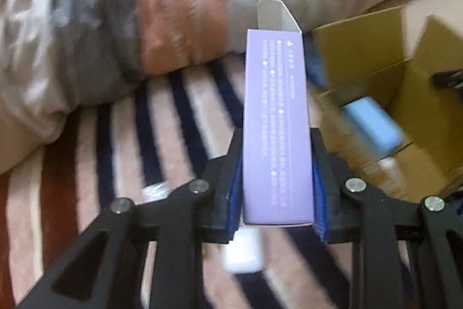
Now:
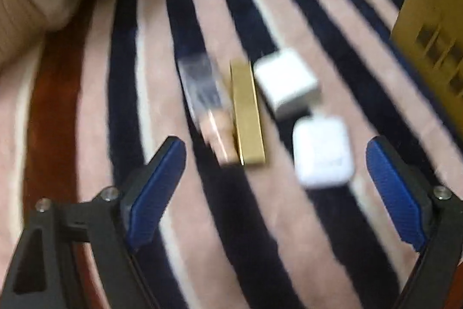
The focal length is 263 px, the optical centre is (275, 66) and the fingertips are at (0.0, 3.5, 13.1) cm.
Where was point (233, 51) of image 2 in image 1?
[185, 173]
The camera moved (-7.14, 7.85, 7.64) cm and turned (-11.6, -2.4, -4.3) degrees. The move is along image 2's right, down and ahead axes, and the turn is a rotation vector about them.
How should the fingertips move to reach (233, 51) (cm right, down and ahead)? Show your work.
In image 1: (185, 173)
Lens distortion: too large to triangulate
Estimated depth ≈ 25.0 cm
Right of the camera = (x − centre x) × depth ÷ focal length = (233 − 275) × 25.0 ÷ 263 = -4.0 cm
Down from the camera = (y − centre y) × depth ÷ focal length = (51 − 66) × 25.0 ÷ 263 = -1.4 cm
Offset = (right, down, depth) − fingertips = (-4.0, -1.4, 25.0) − (0.0, 3.5, 13.1) = (-4.0, -4.9, 11.9) cm
Is that point where the fingertips would close? no
